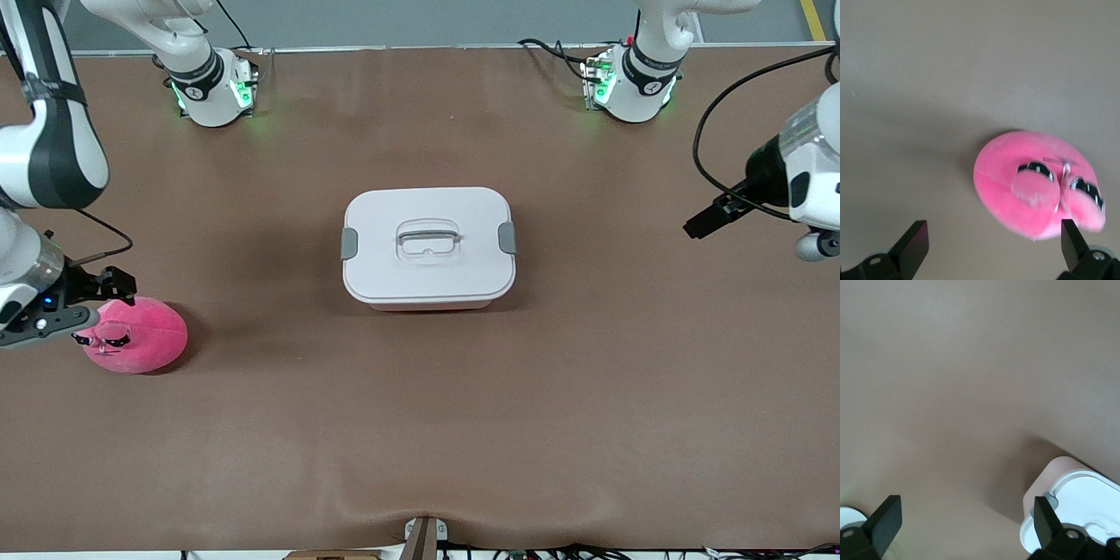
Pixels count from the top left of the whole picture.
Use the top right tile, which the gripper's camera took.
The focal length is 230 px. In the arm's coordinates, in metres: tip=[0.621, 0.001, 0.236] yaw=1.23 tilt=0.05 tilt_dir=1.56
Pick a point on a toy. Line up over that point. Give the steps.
Toy: pixel (1035, 183)
Where the gripper would land: (996, 179)
Offset right in the picture: about 0.038 m
Offset up in the picture: about 0.012 m
Picture right, in the arm's axes = (cos(yaw), sin(yaw)) = (cos(1.23), sin(1.23)) = (0.334, 0.942)
Picture up, in the arm's axes = (-sin(yaw), cos(yaw)) = (-0.942, 0.334)
Move = offset right * picture right + offset up * picture up = 0.038 * (0.334, 0.942) + 0.012 * (-0.942, 0.334) = (0.001, 0.040) m
Goal = tip + move = (0.621, 0.001) + (0.001, 0.040) = (0.622, 0.041) m
Length of the move = sqrt(0.001^2 + 0.040^2) = 0.040 m
Lined up before moving (within 0.02 m)? 0.040 >= 0.02, so no
